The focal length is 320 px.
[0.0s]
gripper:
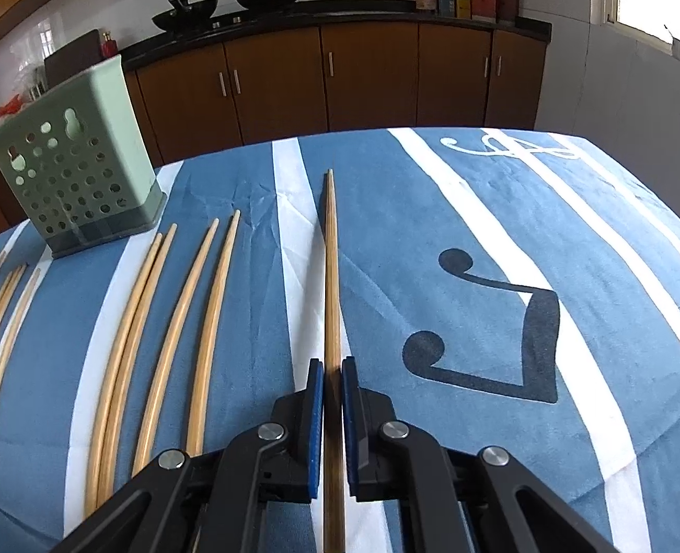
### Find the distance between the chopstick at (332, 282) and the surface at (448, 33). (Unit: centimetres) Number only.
147.1

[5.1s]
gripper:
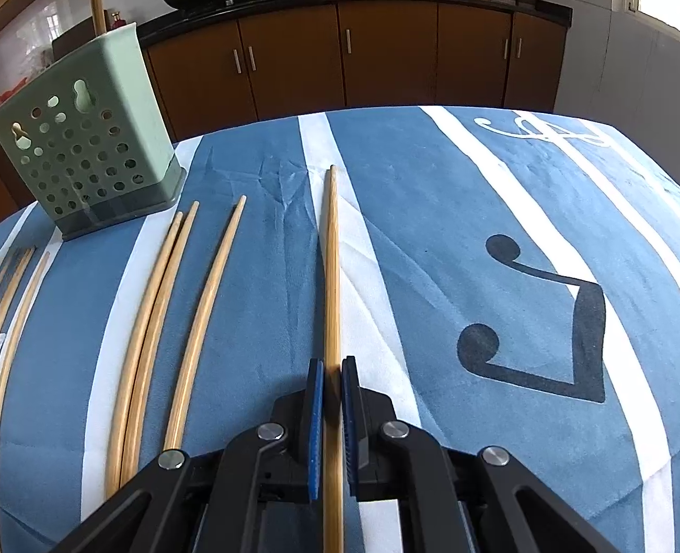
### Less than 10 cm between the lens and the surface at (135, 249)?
No.

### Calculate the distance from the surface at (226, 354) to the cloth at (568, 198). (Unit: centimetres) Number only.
26.3

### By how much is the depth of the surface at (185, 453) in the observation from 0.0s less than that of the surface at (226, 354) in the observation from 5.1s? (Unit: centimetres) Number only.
7.5

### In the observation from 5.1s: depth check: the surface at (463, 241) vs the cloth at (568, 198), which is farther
cloth at (568, 198)

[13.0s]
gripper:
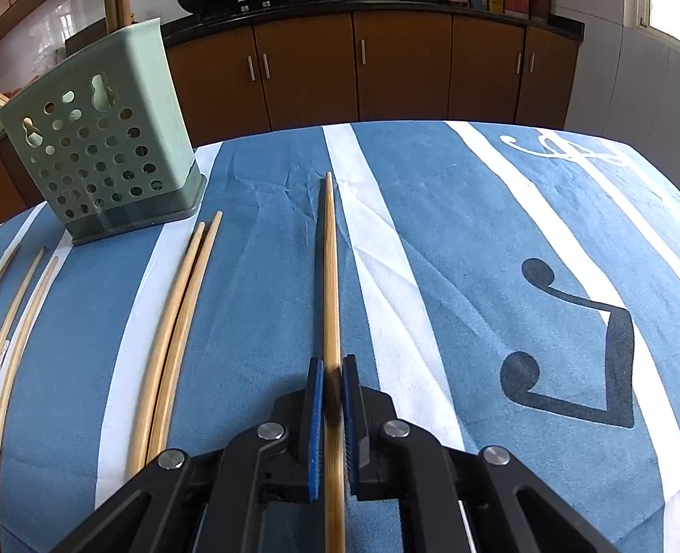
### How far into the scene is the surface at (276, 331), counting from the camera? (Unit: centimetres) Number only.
14.6

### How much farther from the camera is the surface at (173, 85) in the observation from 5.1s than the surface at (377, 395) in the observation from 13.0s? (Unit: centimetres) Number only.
92.4

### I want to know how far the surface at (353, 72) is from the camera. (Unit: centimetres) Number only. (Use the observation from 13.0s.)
112.0

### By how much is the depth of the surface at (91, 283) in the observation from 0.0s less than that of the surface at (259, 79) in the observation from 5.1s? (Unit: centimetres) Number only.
91.1

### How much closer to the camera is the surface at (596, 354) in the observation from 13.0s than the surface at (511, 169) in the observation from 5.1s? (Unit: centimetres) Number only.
10.7

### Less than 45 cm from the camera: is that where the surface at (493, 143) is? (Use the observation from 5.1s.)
Yes.

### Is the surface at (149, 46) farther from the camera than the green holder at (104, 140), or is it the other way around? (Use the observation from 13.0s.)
green holder at (104, 140)

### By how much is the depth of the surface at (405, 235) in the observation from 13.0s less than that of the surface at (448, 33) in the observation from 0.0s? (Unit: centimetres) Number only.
87.4

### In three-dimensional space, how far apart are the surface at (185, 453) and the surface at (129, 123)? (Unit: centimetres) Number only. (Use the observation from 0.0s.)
24.5

